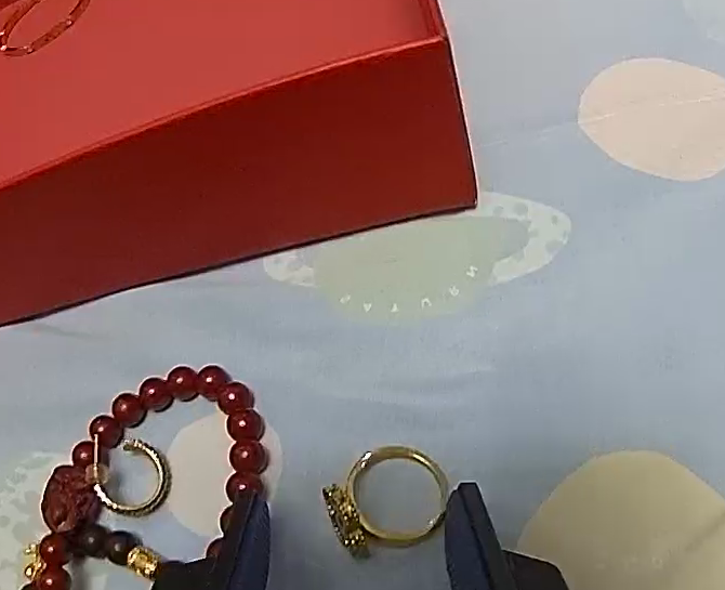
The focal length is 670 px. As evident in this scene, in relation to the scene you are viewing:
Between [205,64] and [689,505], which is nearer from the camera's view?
[689,505]

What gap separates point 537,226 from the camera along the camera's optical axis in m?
0.15

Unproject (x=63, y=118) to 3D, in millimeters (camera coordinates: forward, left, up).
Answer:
(234, 114, 69)

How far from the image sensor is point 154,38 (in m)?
0.25

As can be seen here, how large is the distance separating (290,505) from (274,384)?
0.093 feet

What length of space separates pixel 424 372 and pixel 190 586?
0.230ft

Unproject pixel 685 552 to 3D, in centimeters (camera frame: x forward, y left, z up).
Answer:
(10.6, -5.9, -4.6)

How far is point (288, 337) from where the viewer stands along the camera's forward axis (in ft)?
0.51

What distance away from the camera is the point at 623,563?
0.356 ft

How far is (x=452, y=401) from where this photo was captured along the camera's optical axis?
135 mm

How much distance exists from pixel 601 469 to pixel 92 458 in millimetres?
111

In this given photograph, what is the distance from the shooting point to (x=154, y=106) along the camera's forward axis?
219 millimetres

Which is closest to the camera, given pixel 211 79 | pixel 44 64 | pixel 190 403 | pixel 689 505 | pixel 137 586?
pixel 689 505

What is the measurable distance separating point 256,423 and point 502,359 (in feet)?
0.18

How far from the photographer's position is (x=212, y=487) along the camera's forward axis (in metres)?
0.14

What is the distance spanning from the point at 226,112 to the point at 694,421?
0.361ft

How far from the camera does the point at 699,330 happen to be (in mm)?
128

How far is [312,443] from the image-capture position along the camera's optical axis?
0.14 meters

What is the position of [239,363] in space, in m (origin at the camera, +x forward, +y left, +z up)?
(0.154, 0.029, -0.016)

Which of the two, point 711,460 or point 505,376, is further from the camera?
point 505,376

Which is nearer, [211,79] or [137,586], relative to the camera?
[137,586]

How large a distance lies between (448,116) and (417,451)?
0.07 m

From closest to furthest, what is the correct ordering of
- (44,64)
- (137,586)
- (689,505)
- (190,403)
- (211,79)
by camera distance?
1. (689,505)
2. (137,586)
3. (190,403)
4. (211,79)
5. (44,64)
